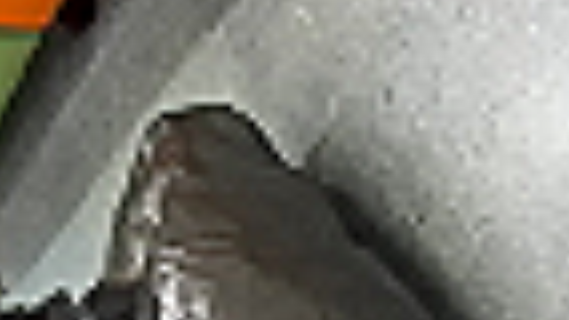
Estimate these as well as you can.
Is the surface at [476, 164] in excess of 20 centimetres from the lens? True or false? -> true
